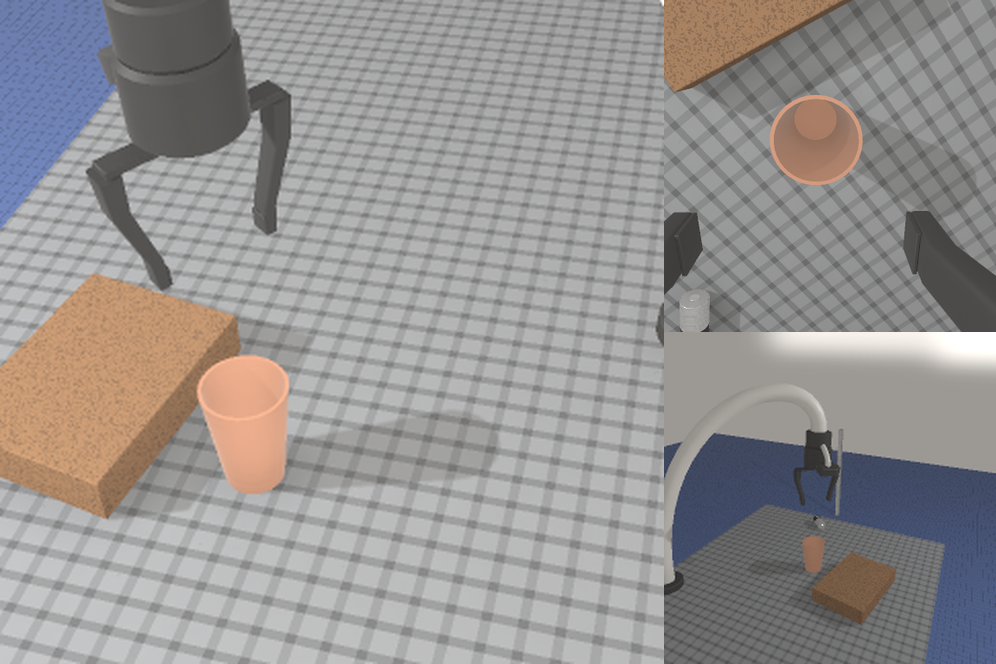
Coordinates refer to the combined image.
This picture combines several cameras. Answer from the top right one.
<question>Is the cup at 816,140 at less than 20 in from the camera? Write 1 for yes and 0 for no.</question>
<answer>1</answer>
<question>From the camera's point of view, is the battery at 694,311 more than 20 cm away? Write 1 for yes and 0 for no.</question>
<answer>1</answer>
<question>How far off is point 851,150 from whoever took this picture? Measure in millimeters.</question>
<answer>274 mm.</answer>
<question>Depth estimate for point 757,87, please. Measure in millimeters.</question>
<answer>335 mm.</answer>
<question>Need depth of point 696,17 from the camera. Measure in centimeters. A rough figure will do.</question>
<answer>27 cm.</answer>
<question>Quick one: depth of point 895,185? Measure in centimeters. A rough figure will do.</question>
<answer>38 cm.</answer>
